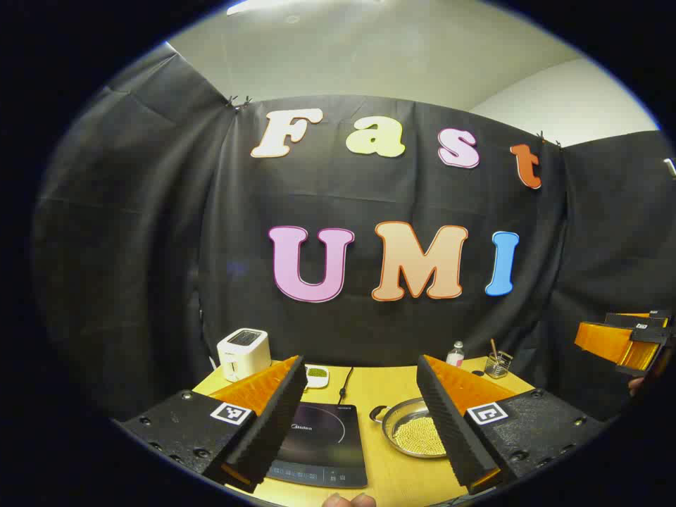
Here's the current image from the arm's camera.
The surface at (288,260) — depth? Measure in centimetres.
It's 80.5 cm away.
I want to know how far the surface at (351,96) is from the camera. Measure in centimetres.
Estimated at 82.7 cm.
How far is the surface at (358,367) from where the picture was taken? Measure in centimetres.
Roughly 78.1 cm.
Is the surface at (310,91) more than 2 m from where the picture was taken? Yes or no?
no
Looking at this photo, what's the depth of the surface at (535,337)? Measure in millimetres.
The depth is 703 mm.
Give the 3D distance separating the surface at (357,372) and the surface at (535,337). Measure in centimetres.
They're about 88.7 cm apart.
